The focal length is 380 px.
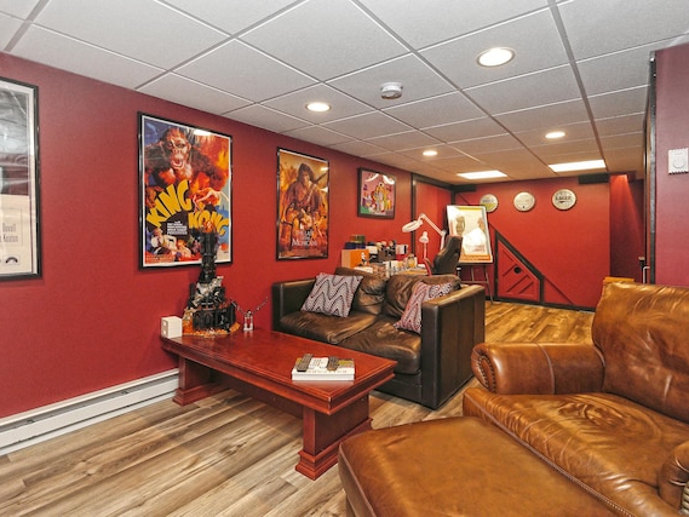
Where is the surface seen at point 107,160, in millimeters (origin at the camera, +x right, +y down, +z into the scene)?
(-1607, -665, 2603)

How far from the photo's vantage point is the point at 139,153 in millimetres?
2746

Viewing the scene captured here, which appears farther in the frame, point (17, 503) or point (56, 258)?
point (56, 258)

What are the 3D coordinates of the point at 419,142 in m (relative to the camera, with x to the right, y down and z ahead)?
(0.82, -1.26, 4.06)

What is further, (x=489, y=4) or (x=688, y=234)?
(x=688, y=234)

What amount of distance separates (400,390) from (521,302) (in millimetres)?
4789

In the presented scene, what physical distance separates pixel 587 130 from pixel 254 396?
380cm

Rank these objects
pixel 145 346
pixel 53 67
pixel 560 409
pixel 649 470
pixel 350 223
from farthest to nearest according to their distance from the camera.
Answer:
pixel 350 223
pixel 145 346
pixel 53 67
pixel 560 409
pixel 649 470

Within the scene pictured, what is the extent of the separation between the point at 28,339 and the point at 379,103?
9.22 feet

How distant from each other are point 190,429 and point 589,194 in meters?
6.55

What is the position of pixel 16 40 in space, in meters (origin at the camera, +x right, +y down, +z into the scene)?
(-1.73, -1.15, 2.04)

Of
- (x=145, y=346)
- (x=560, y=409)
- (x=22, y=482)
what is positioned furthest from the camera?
(x=145, y=346)

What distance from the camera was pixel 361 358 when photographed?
2.46 meters

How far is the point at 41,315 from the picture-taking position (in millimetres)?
2360

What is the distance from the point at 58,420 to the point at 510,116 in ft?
13.0

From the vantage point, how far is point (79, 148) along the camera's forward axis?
8.13 ft

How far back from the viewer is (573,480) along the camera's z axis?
1.32 meters

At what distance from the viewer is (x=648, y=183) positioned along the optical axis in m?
2.29

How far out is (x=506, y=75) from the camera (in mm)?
2378

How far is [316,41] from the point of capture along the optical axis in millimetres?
1998

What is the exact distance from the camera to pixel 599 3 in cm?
163

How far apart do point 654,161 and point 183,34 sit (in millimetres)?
2660

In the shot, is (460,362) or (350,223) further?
(350,223)
